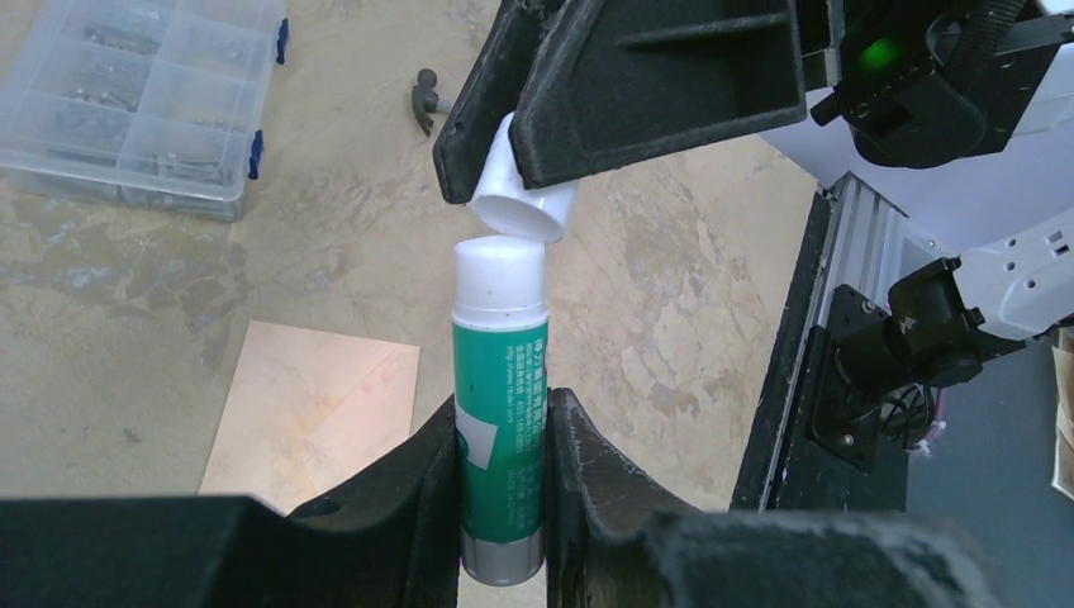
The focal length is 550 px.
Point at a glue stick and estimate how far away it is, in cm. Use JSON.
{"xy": [502, 313], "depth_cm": 10.1}
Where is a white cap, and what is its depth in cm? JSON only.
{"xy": [519, 212], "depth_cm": 10.5}
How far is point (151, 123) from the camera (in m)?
0.350
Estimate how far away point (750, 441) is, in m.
0.466
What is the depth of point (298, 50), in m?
0.471
